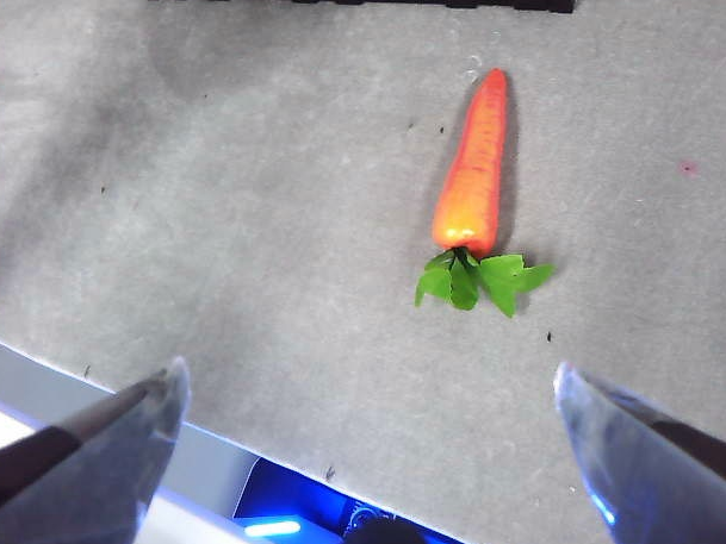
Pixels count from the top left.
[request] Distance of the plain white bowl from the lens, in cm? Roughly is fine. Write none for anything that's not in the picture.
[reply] none
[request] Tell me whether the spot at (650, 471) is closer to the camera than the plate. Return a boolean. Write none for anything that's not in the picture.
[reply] none
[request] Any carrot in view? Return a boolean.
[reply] True
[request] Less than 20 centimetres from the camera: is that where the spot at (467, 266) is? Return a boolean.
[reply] False
